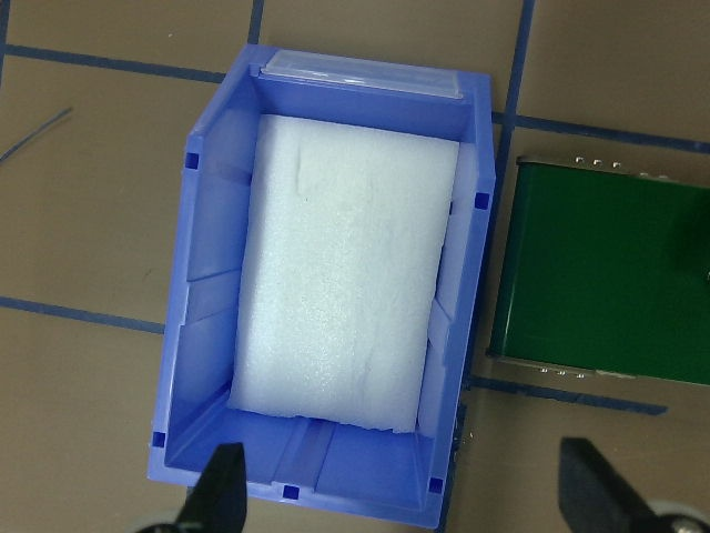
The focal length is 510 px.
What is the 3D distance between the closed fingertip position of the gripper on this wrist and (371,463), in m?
0.266

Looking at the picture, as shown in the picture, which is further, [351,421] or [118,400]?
[118,400]

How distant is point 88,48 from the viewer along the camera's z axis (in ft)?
1.569

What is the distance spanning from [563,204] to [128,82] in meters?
0.402

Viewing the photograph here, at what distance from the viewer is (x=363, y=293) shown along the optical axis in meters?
0.450

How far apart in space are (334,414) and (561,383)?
21.1cm

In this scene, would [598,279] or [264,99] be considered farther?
[264,99]

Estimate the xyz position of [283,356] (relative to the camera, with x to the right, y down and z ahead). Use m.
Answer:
(-0.068, 0.081, 0.457)

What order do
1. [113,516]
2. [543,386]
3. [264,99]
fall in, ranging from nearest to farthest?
[264,99] < [543,386] < [113,516]

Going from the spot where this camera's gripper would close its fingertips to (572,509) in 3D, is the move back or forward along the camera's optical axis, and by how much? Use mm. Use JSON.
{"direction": "back", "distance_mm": 25}

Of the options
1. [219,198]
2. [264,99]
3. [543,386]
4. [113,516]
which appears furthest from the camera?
[113,516]

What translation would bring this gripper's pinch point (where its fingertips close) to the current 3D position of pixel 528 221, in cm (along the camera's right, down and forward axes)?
(12.0, -9.3, 24.1)

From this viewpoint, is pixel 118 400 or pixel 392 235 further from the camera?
pixel 118 400

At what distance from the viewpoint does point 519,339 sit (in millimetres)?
408

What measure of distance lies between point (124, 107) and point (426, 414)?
38.9 centimetres

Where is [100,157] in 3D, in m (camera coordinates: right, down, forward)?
(-0.245, -0.102, 0.485)

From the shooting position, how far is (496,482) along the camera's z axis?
1.586 ft

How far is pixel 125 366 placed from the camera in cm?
49.6

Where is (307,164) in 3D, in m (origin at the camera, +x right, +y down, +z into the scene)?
(-0.045, -0.087, 0.446)

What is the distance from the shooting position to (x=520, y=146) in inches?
18.20

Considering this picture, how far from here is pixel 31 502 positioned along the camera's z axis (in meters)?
0.511

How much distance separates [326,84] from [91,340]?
1.086 feet

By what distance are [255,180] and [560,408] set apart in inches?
13.66

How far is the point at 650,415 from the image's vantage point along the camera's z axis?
1.545 ft

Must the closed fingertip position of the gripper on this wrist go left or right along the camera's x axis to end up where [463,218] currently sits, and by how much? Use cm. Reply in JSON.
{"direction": "right", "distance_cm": 6.2}

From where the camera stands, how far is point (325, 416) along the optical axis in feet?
1.502

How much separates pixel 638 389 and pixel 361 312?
0.871 feet
